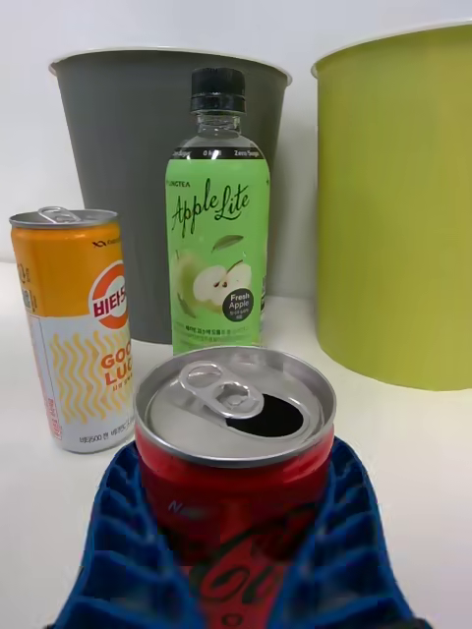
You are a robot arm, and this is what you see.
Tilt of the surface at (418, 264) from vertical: 6°
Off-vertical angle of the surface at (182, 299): 1°
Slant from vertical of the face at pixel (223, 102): 6°
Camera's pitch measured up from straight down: 68°
